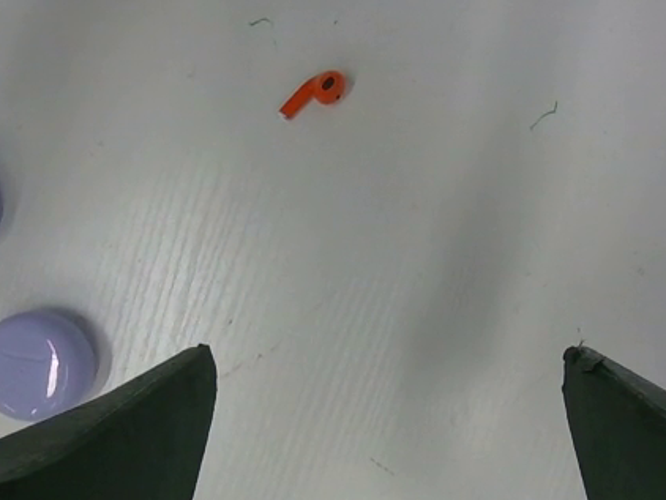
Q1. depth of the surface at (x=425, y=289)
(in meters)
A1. Around 0.280 meters

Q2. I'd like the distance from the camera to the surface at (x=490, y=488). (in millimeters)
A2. Around 275 millimeters

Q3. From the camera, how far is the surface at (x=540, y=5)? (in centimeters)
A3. Around 27.7 centimeters

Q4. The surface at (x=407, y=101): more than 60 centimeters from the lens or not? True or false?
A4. False

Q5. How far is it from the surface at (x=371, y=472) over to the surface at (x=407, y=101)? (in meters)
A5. Around 0.171 meters

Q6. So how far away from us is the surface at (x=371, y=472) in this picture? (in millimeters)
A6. Around 281 millimeters

